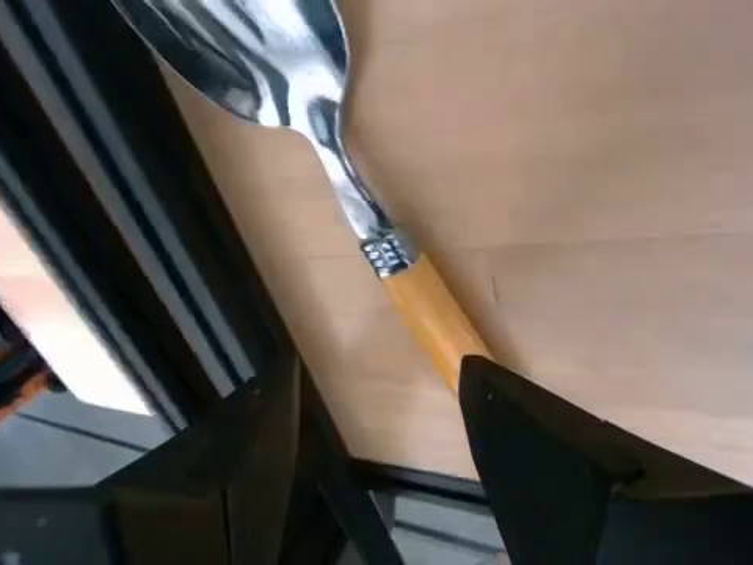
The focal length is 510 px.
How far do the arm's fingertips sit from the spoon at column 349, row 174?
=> That's about 4.4 cm.
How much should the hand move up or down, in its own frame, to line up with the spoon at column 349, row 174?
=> Move the gripper 4.1 cm up.
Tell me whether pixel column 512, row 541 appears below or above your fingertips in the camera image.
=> In the camera image, pixel column 512, row 541 is below the fingertips.
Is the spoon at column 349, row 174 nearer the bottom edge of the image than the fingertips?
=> No.
